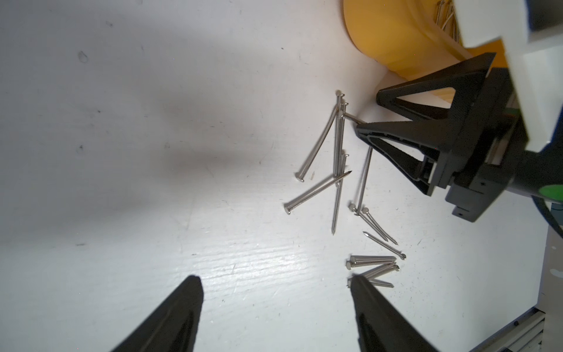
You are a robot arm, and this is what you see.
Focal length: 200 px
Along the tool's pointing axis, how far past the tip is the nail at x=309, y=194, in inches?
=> 3.4
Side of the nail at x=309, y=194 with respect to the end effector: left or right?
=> right
